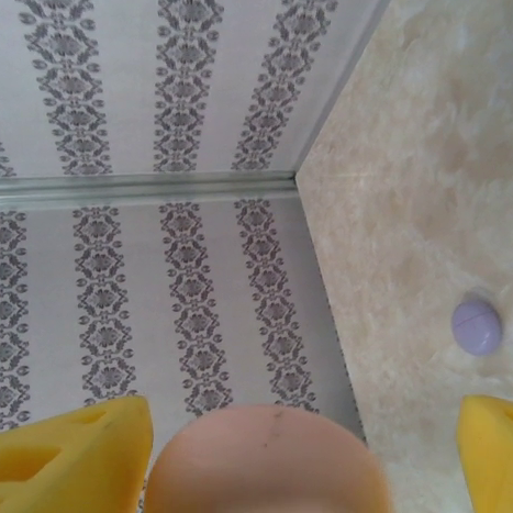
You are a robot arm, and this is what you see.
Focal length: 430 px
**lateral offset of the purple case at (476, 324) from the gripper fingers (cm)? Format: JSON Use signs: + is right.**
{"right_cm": 15}

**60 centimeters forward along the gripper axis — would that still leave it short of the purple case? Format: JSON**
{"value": false}

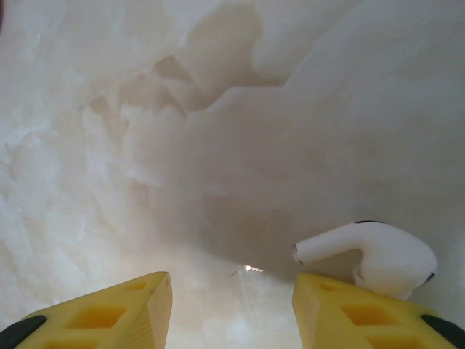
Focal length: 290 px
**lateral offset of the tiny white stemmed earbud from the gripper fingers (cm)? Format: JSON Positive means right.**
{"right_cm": 4}

